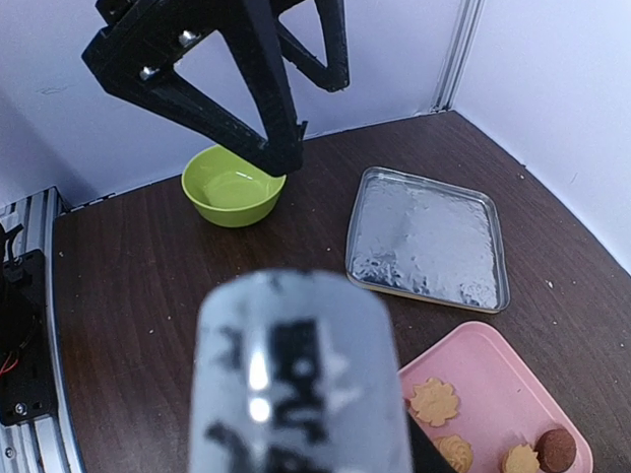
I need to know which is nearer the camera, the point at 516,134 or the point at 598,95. The closer one is the point at 598,95.
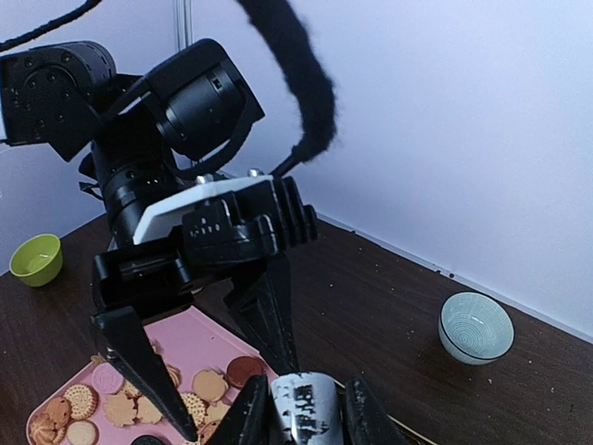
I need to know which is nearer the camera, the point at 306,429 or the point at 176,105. The closer one is the point at 306,429.
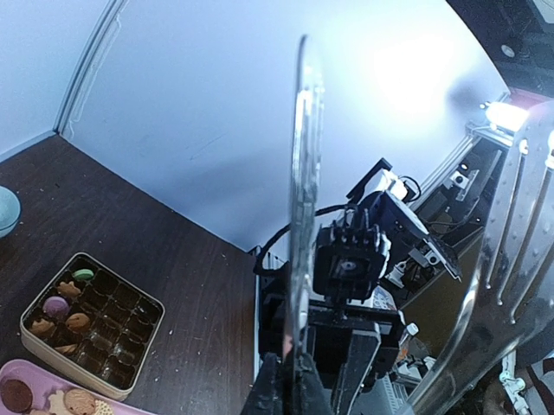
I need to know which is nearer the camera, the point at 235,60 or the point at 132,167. The closer one is the point at 235,60.
